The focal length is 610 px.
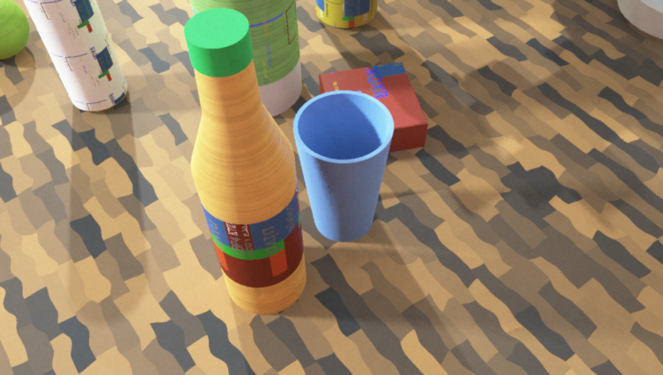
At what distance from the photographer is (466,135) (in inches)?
21.74

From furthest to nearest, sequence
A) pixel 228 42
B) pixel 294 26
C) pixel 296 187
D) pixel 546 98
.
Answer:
pixel 546 98, pixel 294 26, pixel 296 187, pixel 228 42

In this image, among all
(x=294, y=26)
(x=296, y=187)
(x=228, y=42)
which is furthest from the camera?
(x=294, y=26)

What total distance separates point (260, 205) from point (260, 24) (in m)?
0.202

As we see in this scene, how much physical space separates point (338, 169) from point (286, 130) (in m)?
0.171

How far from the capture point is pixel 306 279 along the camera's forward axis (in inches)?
18.26

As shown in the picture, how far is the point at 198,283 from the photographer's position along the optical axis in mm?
463

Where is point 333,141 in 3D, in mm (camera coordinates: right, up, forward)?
(1, 35, 464)

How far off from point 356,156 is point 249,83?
0.611 feet

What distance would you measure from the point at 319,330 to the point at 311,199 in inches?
3.76

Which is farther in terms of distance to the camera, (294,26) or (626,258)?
(294,26)

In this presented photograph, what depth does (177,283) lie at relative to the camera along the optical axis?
464 mm

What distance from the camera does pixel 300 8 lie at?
26.51 inches

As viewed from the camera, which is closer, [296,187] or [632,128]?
[296,187]

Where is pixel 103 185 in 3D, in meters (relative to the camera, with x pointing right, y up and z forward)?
(-0.195, 0.002, 0.524)

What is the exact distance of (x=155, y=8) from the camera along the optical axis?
678 mm

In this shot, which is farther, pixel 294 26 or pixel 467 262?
pixel 294 26

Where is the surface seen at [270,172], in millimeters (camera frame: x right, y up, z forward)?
(-33, 8, 336)

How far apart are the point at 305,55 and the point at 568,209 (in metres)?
0.295

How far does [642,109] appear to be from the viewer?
569mm

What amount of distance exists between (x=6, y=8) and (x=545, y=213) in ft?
1.757

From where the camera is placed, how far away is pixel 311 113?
1.423ft

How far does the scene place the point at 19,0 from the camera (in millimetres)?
693
